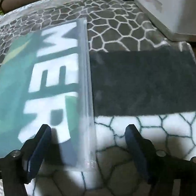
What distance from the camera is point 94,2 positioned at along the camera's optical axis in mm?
273

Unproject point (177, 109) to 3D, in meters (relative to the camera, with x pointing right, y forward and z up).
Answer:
(0.083, 0.122, -0.013)

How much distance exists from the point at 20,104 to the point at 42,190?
105 millimetres

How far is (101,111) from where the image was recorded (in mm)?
134

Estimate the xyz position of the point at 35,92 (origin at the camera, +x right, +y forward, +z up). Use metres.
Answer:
(-0.077, 0.152, 0.007)

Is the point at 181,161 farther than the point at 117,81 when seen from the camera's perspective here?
No

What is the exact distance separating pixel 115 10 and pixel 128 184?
292 mm

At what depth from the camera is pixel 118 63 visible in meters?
0.16

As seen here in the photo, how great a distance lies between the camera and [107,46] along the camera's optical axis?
18.1 centimetres

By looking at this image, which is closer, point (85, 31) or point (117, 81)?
point (117, 81)

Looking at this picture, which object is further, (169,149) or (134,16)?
(134,16)

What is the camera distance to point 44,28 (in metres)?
0.24

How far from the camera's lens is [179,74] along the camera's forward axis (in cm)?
14.1

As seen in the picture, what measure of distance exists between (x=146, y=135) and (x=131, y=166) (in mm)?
31

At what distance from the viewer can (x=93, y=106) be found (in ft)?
0.45

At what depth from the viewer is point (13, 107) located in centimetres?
14.6

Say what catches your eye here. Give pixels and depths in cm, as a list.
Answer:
- book (35, 87): 15.6 cm
- white tissue box (179, 1): 10.8 cm

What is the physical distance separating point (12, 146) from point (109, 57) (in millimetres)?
160
